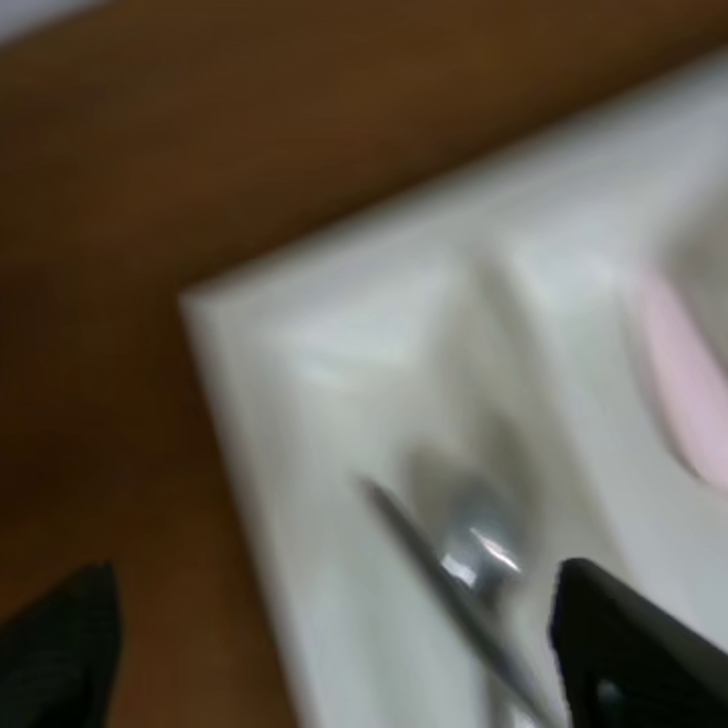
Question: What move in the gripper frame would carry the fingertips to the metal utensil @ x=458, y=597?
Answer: right 1.6in; down 3.8in; forward 3.7in

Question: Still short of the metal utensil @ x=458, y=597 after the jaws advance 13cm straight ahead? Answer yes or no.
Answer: no

